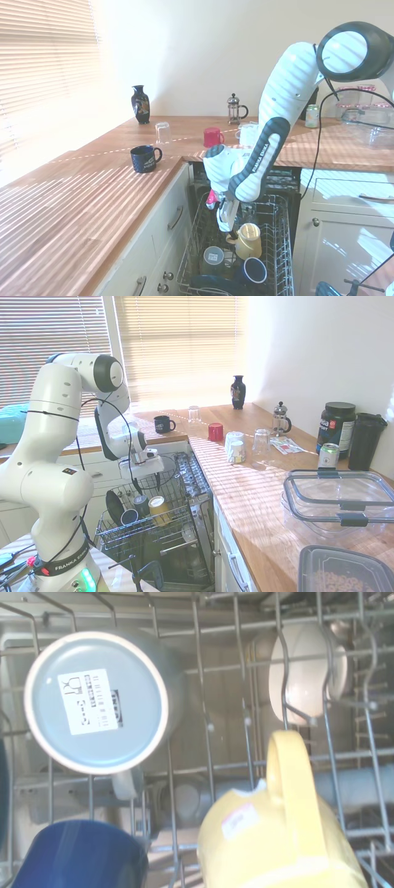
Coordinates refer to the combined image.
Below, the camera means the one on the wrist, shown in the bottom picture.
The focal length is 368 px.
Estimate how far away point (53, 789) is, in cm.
29.5
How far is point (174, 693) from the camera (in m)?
0.214
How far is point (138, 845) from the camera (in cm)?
25.9
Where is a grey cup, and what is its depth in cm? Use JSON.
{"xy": [99, 703], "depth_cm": 19.9}
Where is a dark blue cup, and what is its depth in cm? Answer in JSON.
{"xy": [77, 854], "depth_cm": 22.9}
